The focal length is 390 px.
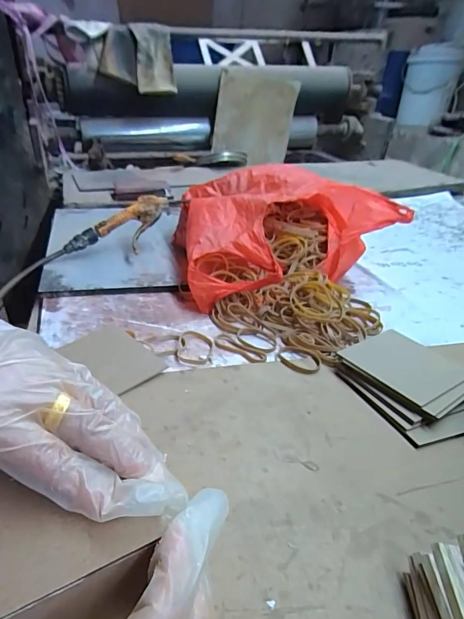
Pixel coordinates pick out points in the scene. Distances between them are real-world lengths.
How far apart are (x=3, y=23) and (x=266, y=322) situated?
3.254ft

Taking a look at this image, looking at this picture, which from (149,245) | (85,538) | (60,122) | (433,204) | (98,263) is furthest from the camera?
(60,122)

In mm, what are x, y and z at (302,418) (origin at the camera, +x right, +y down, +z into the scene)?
(70, 115, 393)

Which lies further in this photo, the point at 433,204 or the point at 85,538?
the point at 433,204

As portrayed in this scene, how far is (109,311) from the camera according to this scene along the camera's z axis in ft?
1.78

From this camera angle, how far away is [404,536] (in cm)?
28.8

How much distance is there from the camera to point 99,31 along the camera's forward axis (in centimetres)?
120.4

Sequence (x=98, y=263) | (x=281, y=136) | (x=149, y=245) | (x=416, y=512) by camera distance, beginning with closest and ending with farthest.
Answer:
(x=416, y=512) < (x=98, y=263) < (x=149, y=245) < (x=281, y=136)

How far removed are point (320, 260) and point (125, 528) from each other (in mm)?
559

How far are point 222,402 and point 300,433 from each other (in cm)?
8.4

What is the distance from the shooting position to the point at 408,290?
0.70 meters

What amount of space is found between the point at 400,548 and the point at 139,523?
0.22 m

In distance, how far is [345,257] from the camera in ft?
2.11

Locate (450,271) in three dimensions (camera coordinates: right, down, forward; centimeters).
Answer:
(38.7, -5.2, 78.6)

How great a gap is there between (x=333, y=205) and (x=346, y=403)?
44.3 centimetres

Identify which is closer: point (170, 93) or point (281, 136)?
point (170, 93)

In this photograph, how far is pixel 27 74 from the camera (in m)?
1.17

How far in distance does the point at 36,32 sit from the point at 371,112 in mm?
1166

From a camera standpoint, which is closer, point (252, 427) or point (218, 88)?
point (252, 427)

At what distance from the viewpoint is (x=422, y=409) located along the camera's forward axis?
396 mm

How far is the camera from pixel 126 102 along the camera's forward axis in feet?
4.33

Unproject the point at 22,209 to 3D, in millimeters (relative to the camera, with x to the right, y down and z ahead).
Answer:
(-635, -284, 1190)

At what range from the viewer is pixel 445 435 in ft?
1.28
